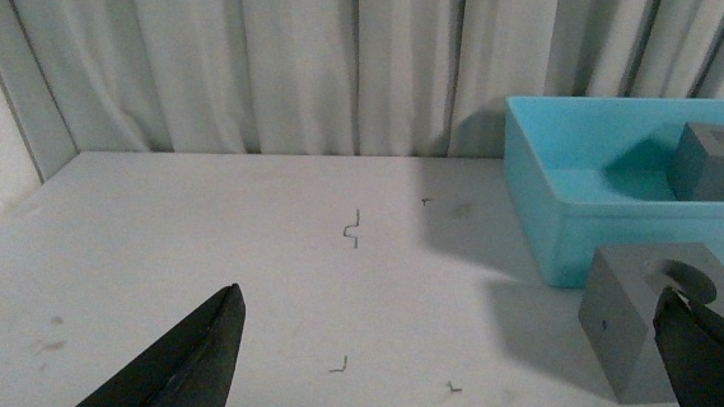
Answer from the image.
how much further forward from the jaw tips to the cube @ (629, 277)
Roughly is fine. 0.21 meters.
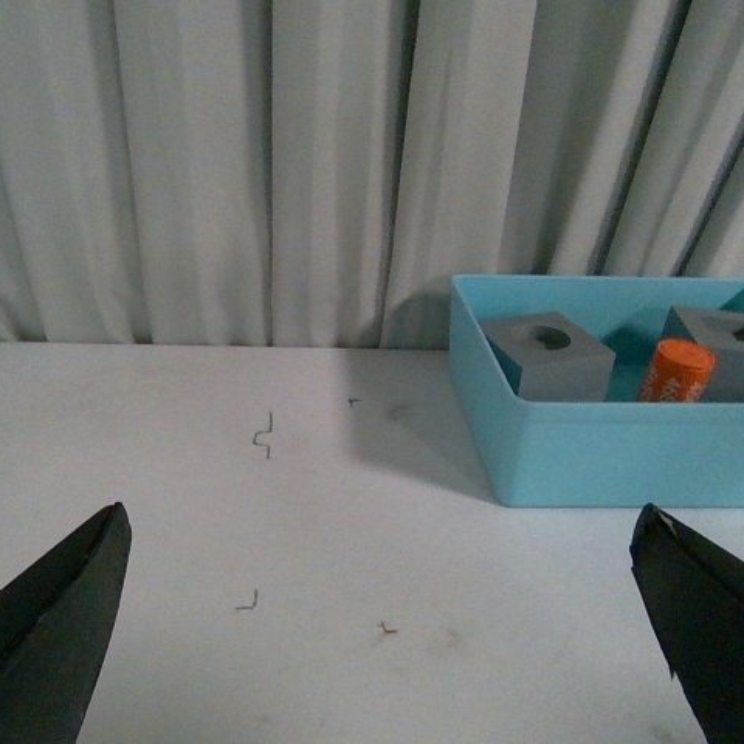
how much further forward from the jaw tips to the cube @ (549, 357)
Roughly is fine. 0.37 meters.
